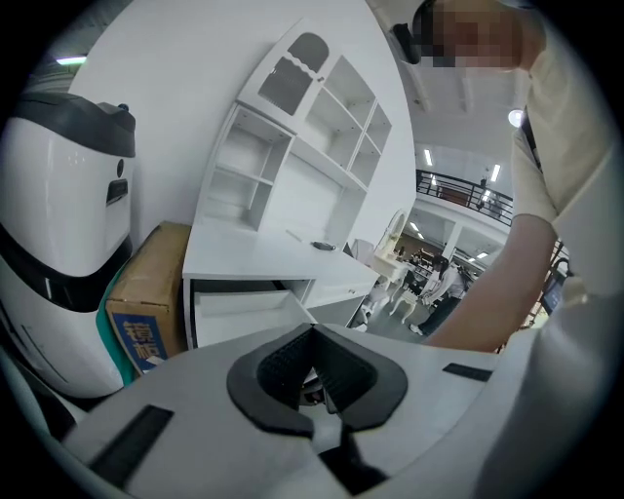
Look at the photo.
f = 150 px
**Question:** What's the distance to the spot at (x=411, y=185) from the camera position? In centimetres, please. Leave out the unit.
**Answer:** 211.8

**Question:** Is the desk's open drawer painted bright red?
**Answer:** No, the open drawer is white.

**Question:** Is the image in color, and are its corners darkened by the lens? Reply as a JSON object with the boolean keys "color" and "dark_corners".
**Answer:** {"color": true, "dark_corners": true}

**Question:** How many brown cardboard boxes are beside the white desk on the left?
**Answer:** There is one brown cardboard box.

